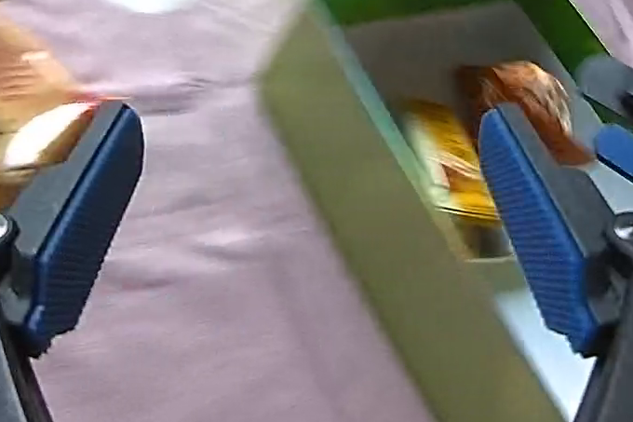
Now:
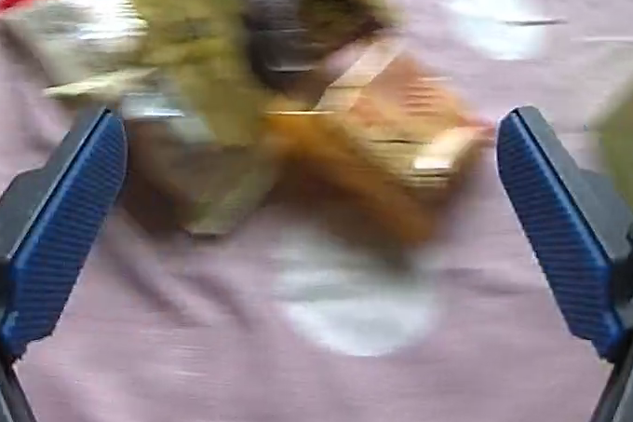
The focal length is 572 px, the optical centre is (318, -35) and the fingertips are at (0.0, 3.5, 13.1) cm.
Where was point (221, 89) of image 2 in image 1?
out of view
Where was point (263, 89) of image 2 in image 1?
out of view
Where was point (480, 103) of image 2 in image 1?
[108, 70]
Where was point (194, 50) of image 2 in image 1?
out of view
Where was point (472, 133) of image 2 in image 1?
[81, 111]
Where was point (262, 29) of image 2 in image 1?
out of view
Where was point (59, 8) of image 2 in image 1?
out of view
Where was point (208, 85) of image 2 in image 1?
out of view
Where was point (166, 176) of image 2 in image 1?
out of view
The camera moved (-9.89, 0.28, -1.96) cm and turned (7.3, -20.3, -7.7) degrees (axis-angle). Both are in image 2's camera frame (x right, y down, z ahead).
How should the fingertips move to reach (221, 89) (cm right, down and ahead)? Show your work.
In image 1: out of view, so can't triangulate
Estimated depth ≈ 21.7 cm
Right of the camera ≈ -3.8 cm
Down from the camera ≈ 4.9 cm
From the fingertips = (right, down, depth) − fingertips = (-3.8, 4.9, 21.7) − (0.0, 3.5, 13.1) = (-3.8, 1.4, 8.6) cm
Between the fingers? no
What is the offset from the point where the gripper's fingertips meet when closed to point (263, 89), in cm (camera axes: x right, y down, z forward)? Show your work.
In image 1: out of view, so can't triangulate
Estimated depth ≈ 22.9 cm
Right of the camera = (x − centre x) × depth ÷ focal length = (263 − 318) × 22.9 ÷ 572 = -2.2 cm
Down from the camera = (y − centre y) × depth ÷ focal length = (89 − (-35)) × 22.9 ÷ 572 = 5.0 cm
From the fingertips = (right, down, depth) − fingertips = (-2.2, 5.0, 22.9) − (0.0, 3.5, 13.1) = (-2.2, 1.5, 9.8) cm
Between the fingers? no
